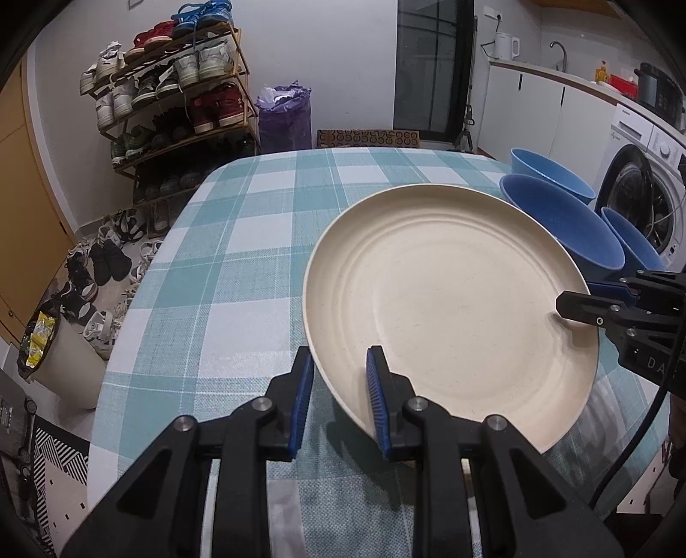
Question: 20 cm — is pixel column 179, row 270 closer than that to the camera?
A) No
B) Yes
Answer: A

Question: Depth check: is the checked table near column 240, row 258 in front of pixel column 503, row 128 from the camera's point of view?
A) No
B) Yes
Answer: B

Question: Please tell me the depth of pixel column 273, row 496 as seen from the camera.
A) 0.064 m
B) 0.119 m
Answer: B

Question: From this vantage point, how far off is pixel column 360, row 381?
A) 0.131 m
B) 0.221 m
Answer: A

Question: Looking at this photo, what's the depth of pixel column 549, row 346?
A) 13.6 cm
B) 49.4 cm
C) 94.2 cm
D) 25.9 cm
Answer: A

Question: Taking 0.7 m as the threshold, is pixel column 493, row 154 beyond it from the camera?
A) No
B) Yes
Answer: B

